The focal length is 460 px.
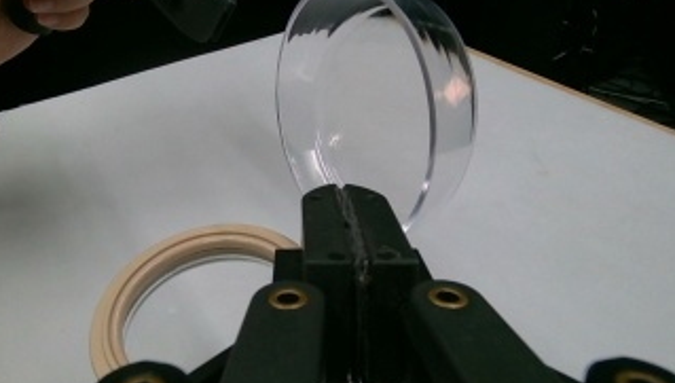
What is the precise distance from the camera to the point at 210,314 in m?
0.253

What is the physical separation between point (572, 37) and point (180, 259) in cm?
188.9

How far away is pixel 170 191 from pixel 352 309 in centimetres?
28.7

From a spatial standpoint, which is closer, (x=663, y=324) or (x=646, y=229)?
(x=663, y=324)

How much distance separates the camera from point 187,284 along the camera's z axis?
0.883 feet

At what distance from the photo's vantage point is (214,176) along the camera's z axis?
0.348m

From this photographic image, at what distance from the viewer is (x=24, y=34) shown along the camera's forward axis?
0.259 m

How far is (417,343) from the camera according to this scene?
0.066 metres

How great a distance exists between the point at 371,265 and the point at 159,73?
0.473 m

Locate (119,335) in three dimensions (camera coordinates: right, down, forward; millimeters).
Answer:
(-71, 47, 144)

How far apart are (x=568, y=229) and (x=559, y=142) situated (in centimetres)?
10.3

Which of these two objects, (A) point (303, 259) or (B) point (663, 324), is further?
(B) point (663, 324)

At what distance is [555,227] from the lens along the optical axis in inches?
12.12

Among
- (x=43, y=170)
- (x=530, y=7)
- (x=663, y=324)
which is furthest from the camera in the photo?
(x=530, y=7)

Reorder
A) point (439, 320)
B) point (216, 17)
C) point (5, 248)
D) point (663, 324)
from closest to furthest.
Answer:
point (439, 320), point (216, 17), point (663, 324), point (5, 248)

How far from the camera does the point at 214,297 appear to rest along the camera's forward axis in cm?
26.3

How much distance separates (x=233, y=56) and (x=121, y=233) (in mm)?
284

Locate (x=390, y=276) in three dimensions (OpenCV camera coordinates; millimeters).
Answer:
(9, 14, 77)

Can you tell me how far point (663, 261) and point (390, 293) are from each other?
0.281 metres

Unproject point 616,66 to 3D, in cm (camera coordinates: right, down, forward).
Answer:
(108.1, -48.6, 186.5)

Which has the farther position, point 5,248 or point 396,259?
point 5,248

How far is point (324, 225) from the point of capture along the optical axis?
92mm

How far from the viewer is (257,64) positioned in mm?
496
